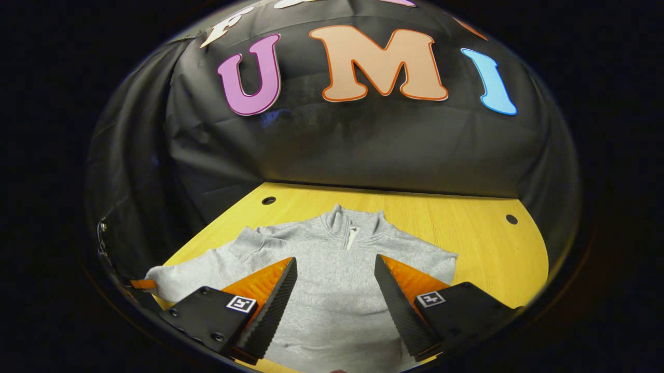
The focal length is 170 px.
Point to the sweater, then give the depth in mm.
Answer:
(332, 259), 319 mm

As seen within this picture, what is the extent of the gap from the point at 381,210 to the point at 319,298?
11.91 inches

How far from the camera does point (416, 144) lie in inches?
16.72

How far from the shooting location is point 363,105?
0.400 m

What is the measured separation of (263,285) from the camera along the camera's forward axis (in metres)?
0.090

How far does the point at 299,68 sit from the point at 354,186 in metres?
0.493

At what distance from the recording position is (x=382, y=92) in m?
0.363

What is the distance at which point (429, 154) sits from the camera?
427mm

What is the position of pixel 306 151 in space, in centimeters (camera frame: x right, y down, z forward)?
(-8.8, -15.0, 53.6)

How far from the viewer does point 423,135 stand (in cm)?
40.4

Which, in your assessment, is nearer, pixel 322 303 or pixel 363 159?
pixel 322 303

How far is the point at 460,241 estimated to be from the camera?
0.310 meters

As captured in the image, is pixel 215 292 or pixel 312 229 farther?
pixel 312 229

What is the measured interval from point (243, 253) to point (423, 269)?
38.8 centimetres

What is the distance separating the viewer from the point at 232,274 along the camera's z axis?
28.1 centimetres

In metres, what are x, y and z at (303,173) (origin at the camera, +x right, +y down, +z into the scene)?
(-0.108, -0.073, 0.602)

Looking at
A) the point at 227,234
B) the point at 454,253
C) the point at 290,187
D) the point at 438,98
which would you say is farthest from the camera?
the point at 290,187

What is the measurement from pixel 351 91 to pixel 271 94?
0.803 ft
